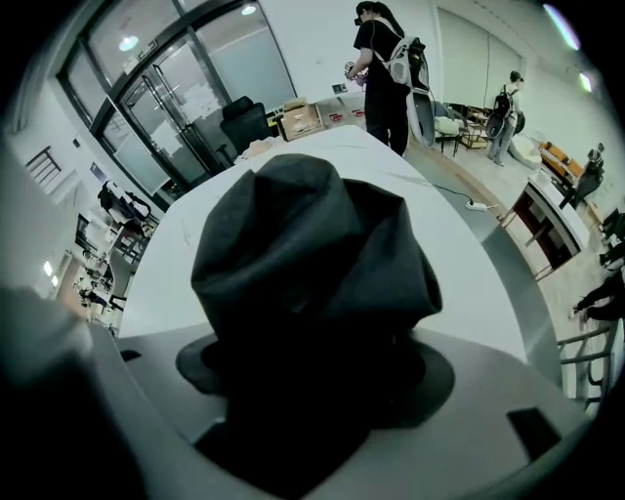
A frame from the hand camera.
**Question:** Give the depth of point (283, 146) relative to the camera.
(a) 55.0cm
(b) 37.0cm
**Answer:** b

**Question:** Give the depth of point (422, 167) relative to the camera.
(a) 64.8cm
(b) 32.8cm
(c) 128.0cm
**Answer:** c

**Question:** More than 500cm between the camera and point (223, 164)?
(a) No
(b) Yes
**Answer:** a

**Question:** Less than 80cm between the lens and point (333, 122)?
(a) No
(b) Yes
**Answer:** a

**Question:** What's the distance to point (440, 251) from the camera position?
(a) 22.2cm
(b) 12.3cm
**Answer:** b

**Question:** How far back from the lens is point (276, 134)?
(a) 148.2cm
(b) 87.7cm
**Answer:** a

